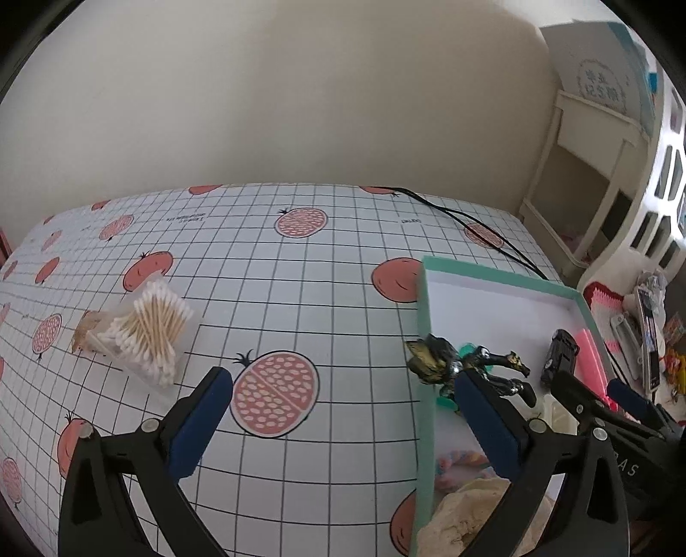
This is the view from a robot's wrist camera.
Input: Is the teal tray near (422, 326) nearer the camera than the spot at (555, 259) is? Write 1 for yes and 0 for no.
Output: 1
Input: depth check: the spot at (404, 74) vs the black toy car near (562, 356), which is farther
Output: The spot at (404, 74).
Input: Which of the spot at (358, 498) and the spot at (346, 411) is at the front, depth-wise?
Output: The spot at (358, 498).
